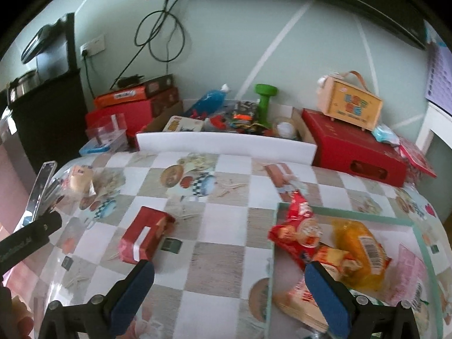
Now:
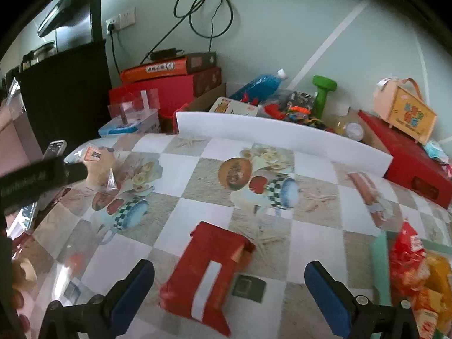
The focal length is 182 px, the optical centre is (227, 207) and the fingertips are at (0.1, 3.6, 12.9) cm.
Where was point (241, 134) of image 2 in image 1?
[182, 147]
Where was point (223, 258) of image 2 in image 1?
[152, 224]
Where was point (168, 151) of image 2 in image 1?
[130, 165]
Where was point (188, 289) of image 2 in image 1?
[130, 243]
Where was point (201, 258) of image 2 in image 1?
[139, 225]
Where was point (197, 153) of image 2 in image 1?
[149, 164]
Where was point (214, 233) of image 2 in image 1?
[149, 211]
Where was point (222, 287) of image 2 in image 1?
[149, 239]
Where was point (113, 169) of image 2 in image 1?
[93, 181]
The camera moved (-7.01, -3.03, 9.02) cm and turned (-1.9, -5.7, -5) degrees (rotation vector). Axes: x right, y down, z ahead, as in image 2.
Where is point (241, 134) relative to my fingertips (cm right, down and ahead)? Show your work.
In image 1: (182, 147)
Lens distortion: too large to triangulate
Depth ≈ 28.3 cm
Right of the camera ≈ 2.2 cm
Down from the camera ≈ -12.1 cm
Offset = (right, down, depth) - fingertips = (2.2, -12.1, 28.3) - (0.1, 3.6, 12.9) = (2.1, -15.7, 15.4) cm
Would the fingertips close on that exact spot? no
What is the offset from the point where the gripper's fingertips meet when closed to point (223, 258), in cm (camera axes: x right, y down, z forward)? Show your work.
In image 1: (152, 224)
Lens distortion: too large to triangulate
Depth ≈ 12.7 cm
Right of the camera = (x - centre x) × depth / focal length = (223 - 227) × 12.7 / 182 = -0.3 cm
Down from the camera = (y - centre y) × depth / focal length = (258 - 207) × 12.7 / 182 = 3.6 cm
Offset = (right, down, depth) - fingertips = (-0.3, 3.6, 12.7) - (0.1, 3.6, 12.9) = (-0.4, 0.0, -0.2) cm
Would the fingertips close on that exact spot? yes
